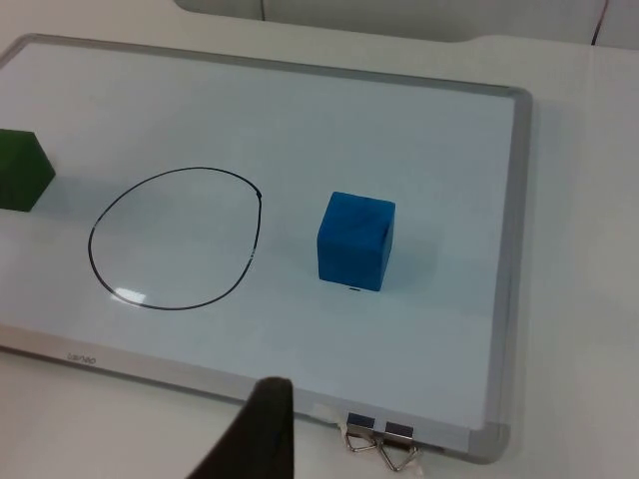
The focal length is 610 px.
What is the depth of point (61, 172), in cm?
56.0
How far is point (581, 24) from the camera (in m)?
0.66
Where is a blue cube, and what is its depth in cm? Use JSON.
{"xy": [356, 240], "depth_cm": 42.2}
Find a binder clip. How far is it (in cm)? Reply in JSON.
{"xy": [379, 443], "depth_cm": 38.2}
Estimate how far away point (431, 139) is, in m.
0.57
